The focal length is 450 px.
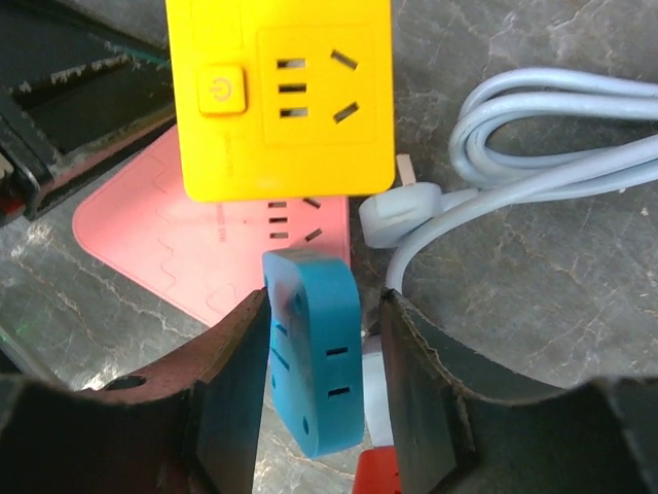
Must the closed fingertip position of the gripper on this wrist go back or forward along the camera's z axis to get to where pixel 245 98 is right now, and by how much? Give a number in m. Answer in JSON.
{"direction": "back", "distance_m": 0.031}

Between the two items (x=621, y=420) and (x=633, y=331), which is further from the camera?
(x=633, y=331)

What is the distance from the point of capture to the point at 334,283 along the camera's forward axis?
134 millimetres

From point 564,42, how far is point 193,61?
0.153m

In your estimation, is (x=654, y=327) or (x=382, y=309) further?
(x=654, y=327)

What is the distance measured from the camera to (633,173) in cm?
16.2

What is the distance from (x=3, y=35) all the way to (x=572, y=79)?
0.192m

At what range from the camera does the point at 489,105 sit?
0.576 feet

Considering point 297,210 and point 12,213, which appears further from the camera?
point 297,210

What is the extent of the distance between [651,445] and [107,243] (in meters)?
0.195

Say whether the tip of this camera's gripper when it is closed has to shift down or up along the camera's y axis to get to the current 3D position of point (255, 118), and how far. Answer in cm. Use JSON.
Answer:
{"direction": "up", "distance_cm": 5.1}

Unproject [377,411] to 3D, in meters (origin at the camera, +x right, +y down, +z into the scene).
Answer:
(0.021, 0.070, 0.190)

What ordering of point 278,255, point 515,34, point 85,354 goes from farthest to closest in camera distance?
point 85,354 > point 515,34 > point 278,255

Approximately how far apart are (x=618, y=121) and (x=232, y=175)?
164mm

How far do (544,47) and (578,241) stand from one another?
0.084m

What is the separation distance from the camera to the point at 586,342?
20.1 cm

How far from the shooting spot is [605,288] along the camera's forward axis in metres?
0.196

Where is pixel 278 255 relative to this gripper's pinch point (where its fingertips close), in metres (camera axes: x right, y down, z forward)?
(-0.017, -0.014, 0.010)

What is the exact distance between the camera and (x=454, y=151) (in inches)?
7.41

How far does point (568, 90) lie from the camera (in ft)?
0.566

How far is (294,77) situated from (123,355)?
202 mm

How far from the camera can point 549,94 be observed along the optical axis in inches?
6.58

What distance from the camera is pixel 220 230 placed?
183 millimetres

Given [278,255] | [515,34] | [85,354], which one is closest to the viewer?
[278,255]

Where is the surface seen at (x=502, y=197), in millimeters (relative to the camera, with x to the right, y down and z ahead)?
(62, -18, 158)

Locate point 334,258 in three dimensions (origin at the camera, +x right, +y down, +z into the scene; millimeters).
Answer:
(2, 4, 143)

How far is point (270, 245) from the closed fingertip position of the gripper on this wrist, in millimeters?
45
